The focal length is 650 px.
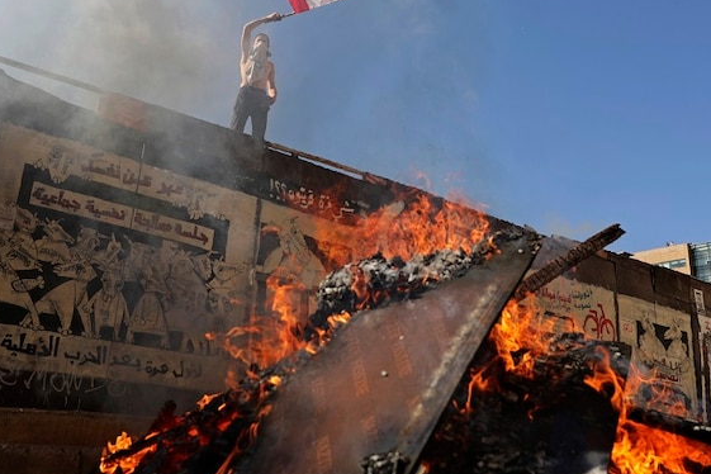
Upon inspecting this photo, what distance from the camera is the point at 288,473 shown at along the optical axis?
4669mm

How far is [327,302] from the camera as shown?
22.0ft

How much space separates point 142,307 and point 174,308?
0.37 metres

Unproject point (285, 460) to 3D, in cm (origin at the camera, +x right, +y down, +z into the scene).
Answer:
(-50, 160, 480)

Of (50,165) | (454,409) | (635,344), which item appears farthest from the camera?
(635,344)

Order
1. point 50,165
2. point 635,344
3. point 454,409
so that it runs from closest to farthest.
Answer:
1. point 454,409
2. point 50,165
3. point 635,344

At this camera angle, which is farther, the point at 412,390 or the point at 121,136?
the point at 121,136

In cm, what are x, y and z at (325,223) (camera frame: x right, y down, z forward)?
(-44, -20, 957)

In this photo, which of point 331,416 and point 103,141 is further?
point 103,141

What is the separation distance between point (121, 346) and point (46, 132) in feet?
8.14

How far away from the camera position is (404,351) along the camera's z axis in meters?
5.17

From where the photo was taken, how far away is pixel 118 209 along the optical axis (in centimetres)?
757

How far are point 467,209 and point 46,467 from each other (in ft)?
23.0

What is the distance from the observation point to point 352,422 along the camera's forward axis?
4.75m

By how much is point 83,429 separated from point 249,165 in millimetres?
3768

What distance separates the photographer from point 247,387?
6.21 metres

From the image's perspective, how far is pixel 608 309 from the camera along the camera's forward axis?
45.1 feet

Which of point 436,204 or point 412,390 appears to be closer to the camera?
point 412,390

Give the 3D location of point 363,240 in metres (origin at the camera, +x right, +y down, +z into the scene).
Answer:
(0.12, 0.04, 10.00)

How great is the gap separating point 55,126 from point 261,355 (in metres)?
3.59

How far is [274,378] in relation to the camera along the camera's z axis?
601 centimetres

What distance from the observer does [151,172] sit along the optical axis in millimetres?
7893

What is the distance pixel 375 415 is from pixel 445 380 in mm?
550
